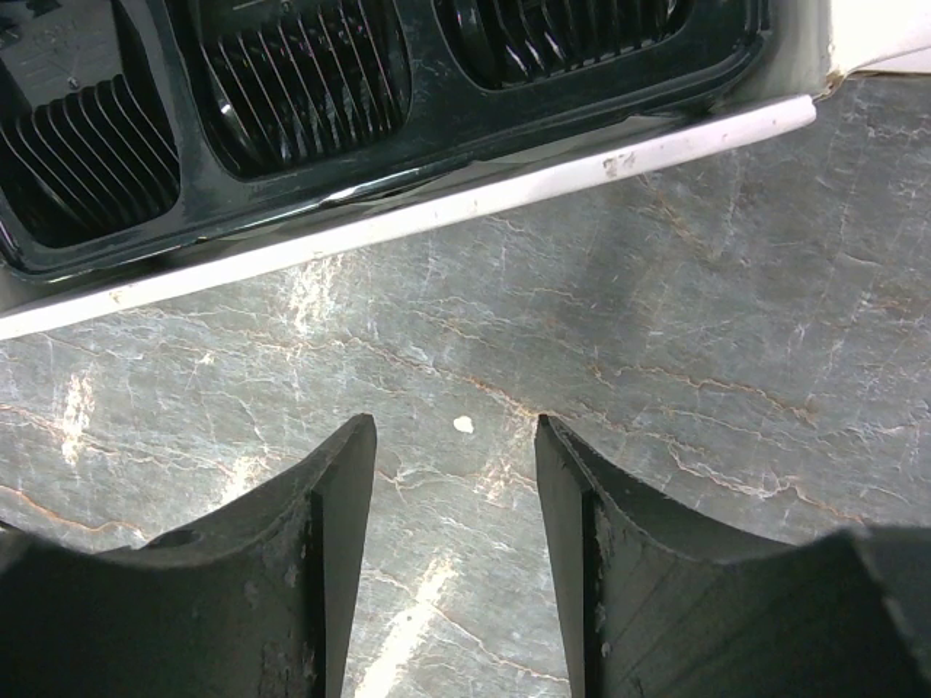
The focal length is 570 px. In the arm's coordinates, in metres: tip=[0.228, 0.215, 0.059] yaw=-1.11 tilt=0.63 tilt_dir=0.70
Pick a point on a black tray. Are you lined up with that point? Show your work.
Black tray: pixel (473, 93)
Where the gripper would land, going straight down: (480, 374)
Gap right in the image ≈ 0.006 m
Gap up in the image ≈ 0.081 m
Image right, in the arm's axes = (cos(yaw), sin(yaw)) = (cos(-1.11), sin(-1.11)) = (0.445, -0.896)
Image up, in the arm's axes = (-sin(yaw), cos(yaw)) = (0.896, 0.445)
Move = gap right × image right + gap up × image up = 0.006 × (0.445, -0.896) + 0.081 × (0.896, 0.445) = (0.075, 0.031) m
Goal = tip + move = (0.228, 0.215) + (0.075, 0.031) = (0.303, 0.246) m
Length of the move = √(0.075² + 0.031²) = 0.081 m
Lined up (within 0.02 m)? 0.081 ≥ 0.02, so no
